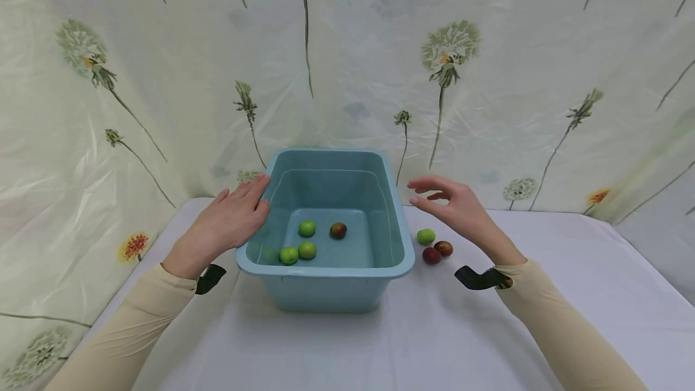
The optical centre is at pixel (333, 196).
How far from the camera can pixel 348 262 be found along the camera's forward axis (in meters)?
0.515

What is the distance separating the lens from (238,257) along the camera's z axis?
336 mm

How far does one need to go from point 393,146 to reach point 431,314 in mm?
358

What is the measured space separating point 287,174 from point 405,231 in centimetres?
31.0

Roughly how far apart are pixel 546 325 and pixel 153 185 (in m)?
0.698

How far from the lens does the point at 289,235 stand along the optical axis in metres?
0.575

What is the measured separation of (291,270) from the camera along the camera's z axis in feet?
1.031

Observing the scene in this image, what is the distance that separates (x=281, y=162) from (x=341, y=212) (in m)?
0.199

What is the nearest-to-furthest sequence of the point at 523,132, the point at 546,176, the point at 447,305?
the point at 447,305 < the point at 523,132 < the point at 546,176

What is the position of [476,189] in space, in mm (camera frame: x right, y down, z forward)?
(329, -17, 617)

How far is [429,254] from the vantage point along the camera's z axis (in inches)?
20.38

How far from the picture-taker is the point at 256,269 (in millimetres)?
320

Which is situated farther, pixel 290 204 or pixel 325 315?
pixel 290 204

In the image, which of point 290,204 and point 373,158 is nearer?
point 373,158

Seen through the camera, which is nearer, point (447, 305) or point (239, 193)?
point (239, 193)

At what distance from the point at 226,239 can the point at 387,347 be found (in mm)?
300

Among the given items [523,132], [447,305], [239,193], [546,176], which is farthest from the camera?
[546,176]

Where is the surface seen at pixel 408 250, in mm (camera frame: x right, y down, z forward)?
(96, 77, 346)

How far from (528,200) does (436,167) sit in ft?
0.887

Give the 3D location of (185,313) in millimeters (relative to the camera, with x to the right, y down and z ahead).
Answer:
(-241, 213, 437)

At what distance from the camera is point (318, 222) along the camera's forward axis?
0.607 m

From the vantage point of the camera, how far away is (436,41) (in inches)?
16.77

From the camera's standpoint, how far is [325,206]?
629 millimetres
